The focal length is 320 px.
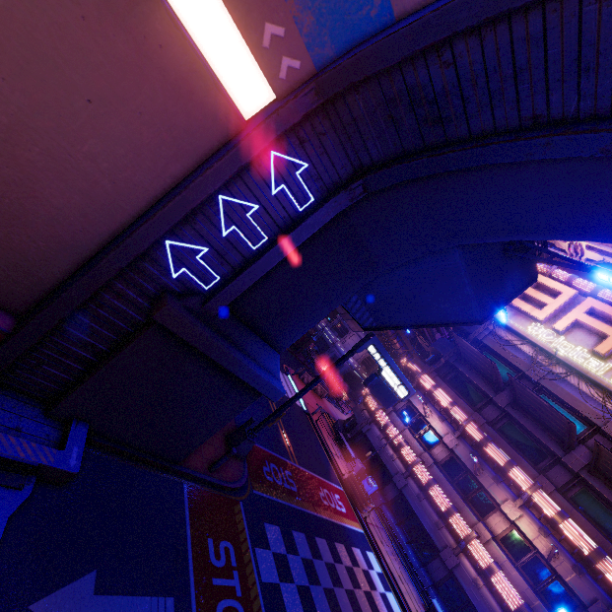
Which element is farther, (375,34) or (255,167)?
(255,167)

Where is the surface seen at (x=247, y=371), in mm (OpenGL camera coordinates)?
(-1524, -1707, -8289)

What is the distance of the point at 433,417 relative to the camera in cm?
2456

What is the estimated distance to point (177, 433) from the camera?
349 inches

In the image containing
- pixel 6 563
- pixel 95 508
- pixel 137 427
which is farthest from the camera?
pixel 137 427

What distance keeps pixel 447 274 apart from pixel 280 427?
1346 centimetres

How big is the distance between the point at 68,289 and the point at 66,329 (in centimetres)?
110

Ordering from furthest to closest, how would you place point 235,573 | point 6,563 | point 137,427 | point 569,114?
1. point 235,573
2. point 137,427
3. point 6,563
4. point 569,114

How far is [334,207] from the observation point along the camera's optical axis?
733 centimetres

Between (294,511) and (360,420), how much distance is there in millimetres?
14690

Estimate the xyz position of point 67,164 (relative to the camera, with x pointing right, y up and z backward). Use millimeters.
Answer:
(-4327, 2575, -5732)

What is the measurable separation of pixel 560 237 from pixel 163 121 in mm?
8440

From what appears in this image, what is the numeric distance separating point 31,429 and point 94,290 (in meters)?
3.32

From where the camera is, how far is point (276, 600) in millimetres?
9357

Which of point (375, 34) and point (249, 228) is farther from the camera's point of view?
point (249, 228)

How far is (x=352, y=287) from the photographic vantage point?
9.12m

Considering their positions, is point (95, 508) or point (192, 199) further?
point (95, 508)

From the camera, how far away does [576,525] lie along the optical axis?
1672 centimetres

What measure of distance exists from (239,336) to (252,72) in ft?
19.1

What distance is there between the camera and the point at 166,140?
6.12 m

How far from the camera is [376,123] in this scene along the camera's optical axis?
6273 mm

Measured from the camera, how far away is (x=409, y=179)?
715 cm

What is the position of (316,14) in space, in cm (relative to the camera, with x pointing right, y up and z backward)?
(18, 492, -530)
